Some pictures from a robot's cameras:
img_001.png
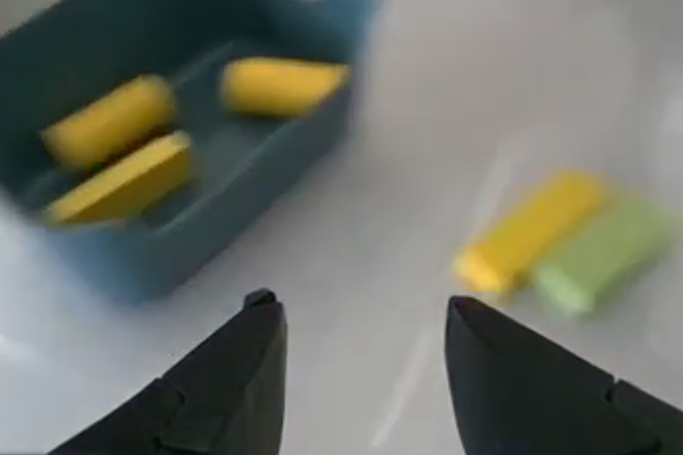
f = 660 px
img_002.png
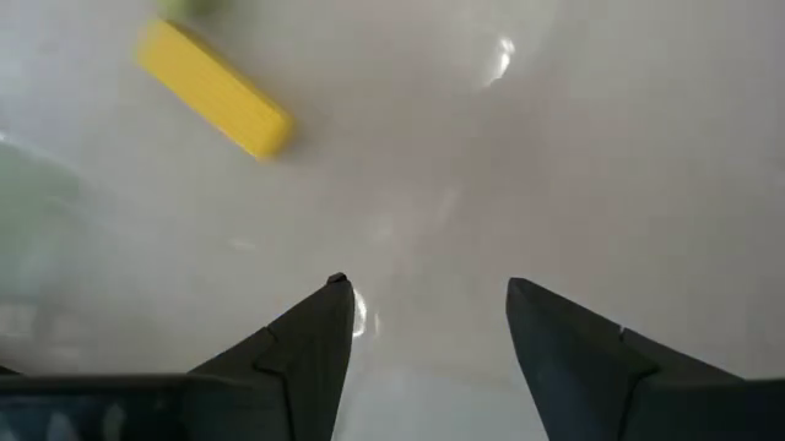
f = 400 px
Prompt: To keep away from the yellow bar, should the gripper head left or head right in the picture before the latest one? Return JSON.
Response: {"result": "left"}

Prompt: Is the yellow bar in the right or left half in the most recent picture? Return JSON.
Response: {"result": "left"}

